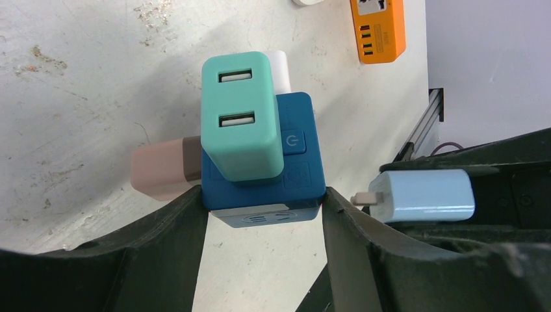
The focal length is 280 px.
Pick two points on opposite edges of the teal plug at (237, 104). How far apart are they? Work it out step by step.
Real span: about 5.0 cm
Endpoints: (232, 54), (245, 180)
Apparent span = sqrt((245 - 232)^2 + (180 - 54)^2) = 127 px
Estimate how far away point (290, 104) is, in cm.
14.2
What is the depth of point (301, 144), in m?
0.134
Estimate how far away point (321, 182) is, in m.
0.131
